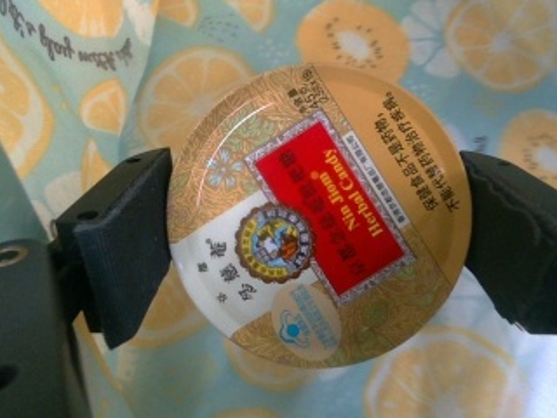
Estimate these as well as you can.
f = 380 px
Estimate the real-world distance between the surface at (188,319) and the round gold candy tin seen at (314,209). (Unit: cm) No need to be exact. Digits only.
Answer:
7
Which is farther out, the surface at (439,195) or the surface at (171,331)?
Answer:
surface at (171,331)
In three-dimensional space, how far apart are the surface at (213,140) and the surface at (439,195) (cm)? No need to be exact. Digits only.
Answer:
5
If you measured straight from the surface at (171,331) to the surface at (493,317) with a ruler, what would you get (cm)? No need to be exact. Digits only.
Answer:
11
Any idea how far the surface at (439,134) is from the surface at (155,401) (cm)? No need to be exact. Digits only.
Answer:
11
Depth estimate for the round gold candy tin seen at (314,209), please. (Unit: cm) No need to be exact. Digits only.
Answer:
8
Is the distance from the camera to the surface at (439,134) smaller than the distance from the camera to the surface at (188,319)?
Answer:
yes
